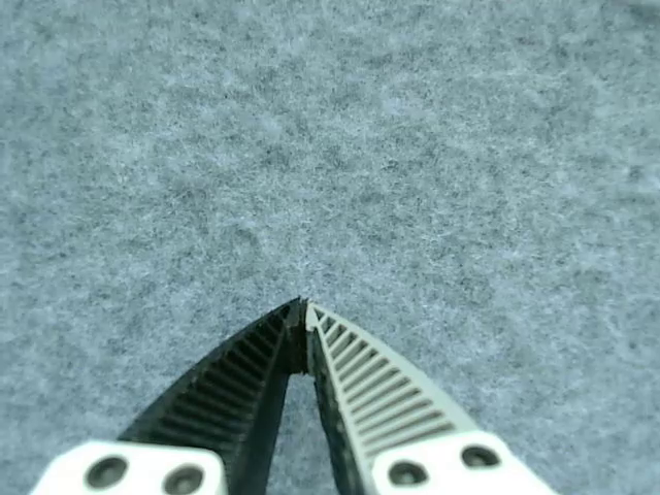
> Has point (505, 161) got more than 230 mm of space between it and the camera? Reply YES or NO.
NO
> Depth to point (494, 387), please.
133 mm
> How far does the camera sit from point (629, 394)?
133 mm
> From the camera's point of view, is point (592, 176) more than 60 mm away? Reply YES or NO.
YES
> If you stretched a string from point (505, 161) straight to point (629, 394), how long would it be?
75 mm
> Report the point-to-point distance between point (592, 176) and point (382, 154).
63 mm
> Is point (419, 187) less than 200 mm away from where the picture was taken? Reply YES or NO.
YES
